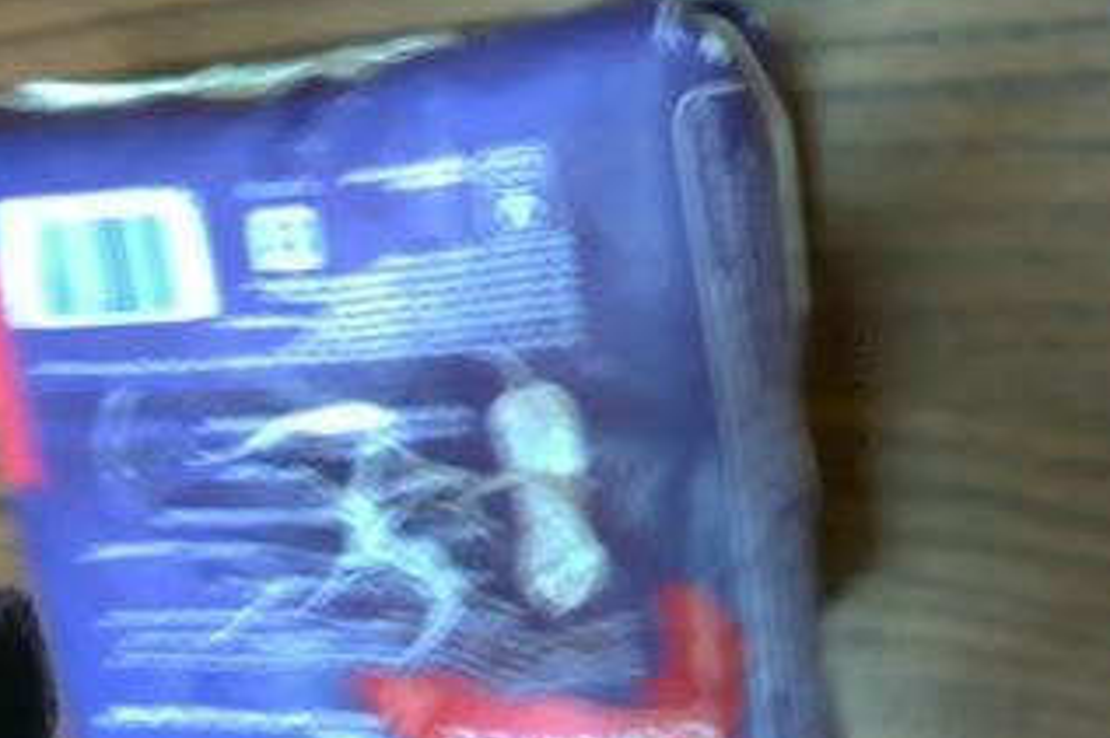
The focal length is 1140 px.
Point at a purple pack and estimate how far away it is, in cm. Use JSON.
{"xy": [379, 281], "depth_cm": 15.0}
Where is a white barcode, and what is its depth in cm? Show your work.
Position in the image: (99, 250)
Endpoints: (101, 194), (109, 323)
Apparent size = √((109 − 101)² + (323 − 194)²) = 129 px
Actual size ≈ 1.8 cm
Distance = focal length × actual size / apparent size = 1140 × 1.8 / 129 = 15.9 cm
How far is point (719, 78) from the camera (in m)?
0.14
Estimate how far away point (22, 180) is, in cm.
16.3
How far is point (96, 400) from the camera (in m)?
0.17
